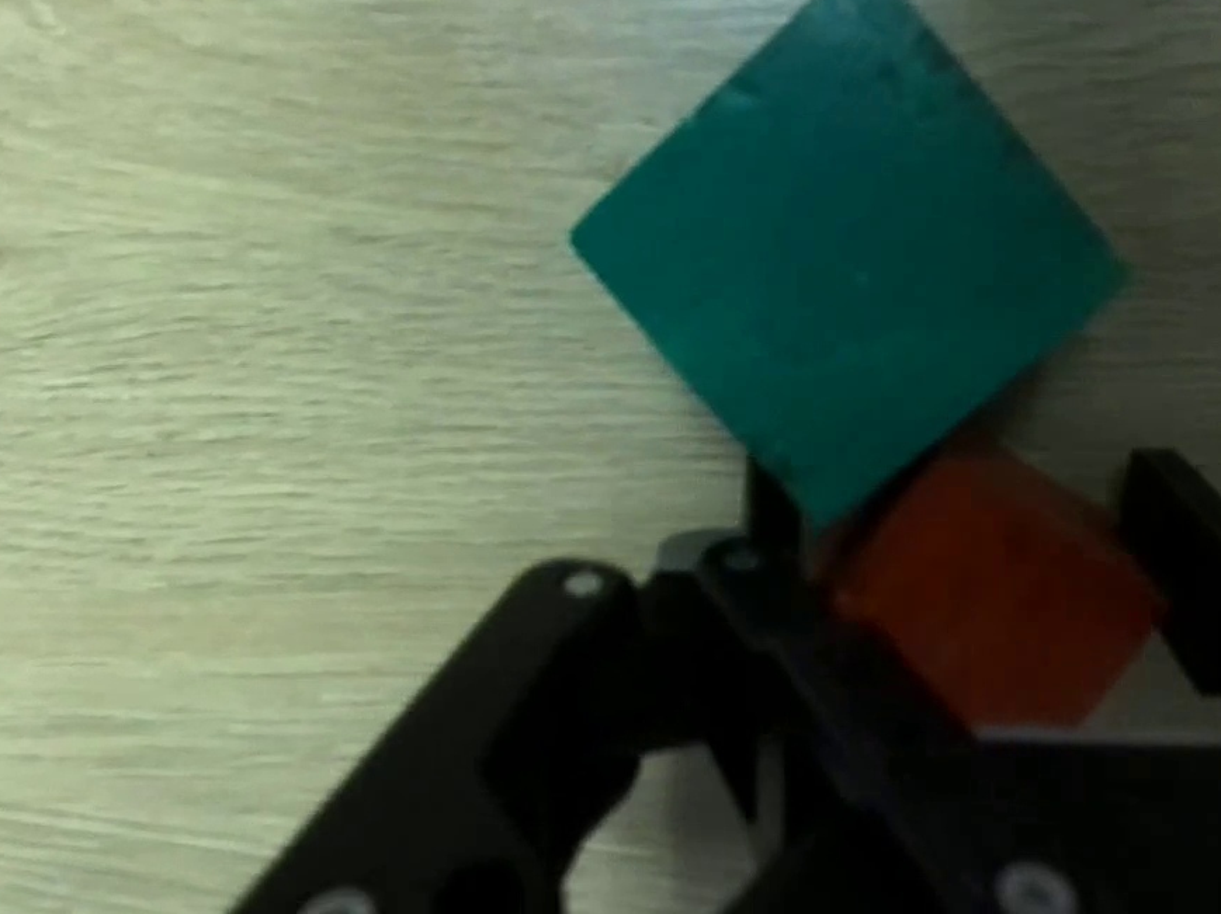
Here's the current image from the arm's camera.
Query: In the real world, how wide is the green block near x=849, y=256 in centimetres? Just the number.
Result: 4.7
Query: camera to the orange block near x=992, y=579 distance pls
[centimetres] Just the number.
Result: 14.2
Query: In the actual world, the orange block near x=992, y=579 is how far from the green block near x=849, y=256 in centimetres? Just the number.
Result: 5.2
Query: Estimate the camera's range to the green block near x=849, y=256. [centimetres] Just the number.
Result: 12.0
